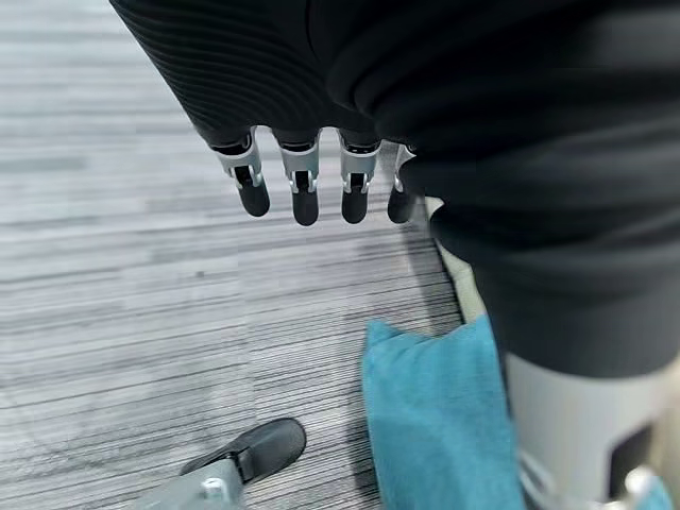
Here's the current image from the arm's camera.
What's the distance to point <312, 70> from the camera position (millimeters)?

The camera is 78 mm from point <312, 70>.

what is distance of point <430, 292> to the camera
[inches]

Around 26.3 in.

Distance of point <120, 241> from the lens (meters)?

Close to 0.621 m.

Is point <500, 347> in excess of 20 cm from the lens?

No.

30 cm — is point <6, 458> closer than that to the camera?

No.

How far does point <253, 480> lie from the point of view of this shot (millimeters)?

I'd estimate 503 mm.

